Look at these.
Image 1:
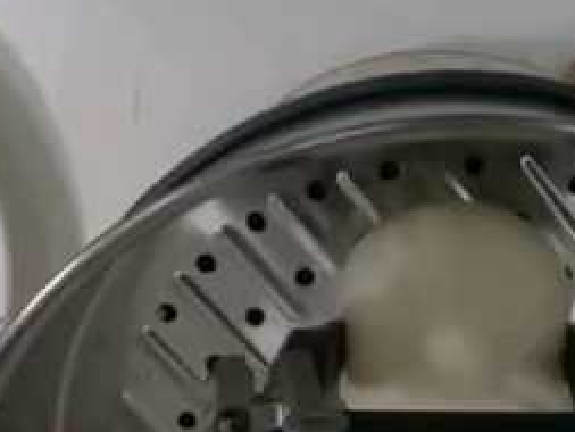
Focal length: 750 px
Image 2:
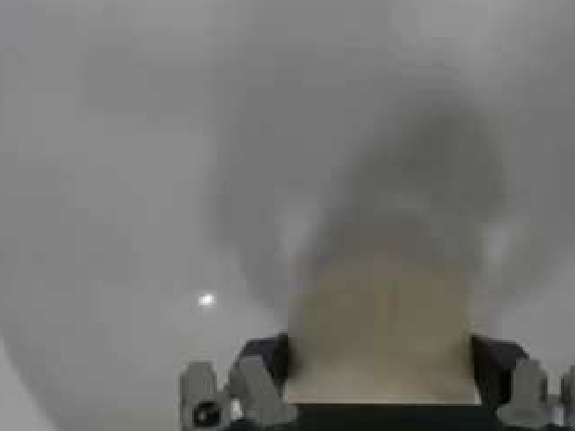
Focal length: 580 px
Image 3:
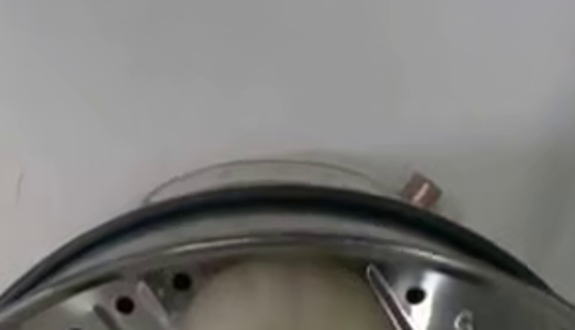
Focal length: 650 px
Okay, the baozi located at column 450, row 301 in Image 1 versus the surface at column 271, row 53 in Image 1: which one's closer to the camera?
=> the baozi located at column 450, row 301 in Image 1
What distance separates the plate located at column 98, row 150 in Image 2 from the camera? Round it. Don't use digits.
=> twenty-four centimetres
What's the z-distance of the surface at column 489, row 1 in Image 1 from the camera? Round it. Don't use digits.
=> thirty-six centimetres
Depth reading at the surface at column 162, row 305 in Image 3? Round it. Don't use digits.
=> twenty-four centimetres
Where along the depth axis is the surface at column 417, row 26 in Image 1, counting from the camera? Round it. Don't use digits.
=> thirty-seven centimetres
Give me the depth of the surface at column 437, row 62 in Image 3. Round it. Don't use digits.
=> thirty-eight centimetres
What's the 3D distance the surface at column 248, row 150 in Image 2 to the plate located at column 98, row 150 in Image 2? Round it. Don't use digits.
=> six centimetres
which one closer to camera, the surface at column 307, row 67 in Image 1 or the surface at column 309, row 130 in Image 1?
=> the surface at column 309, row 130 in Image 1
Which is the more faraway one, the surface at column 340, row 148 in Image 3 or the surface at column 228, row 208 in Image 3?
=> the surface at column 340, row 148 in Image 3
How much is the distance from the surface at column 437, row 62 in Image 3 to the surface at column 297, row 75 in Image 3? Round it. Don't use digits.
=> eight centimetres
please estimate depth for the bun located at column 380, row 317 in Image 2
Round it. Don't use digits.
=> twenty-two centimetres
